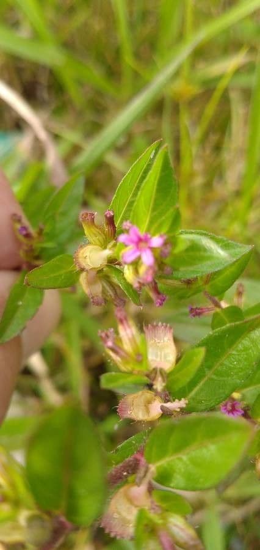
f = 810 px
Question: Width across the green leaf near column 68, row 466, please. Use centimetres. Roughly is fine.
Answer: 1 cm.

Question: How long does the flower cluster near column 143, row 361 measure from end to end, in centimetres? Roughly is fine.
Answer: 2 cm.

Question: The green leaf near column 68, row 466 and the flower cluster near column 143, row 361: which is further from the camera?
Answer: The flower cluster.

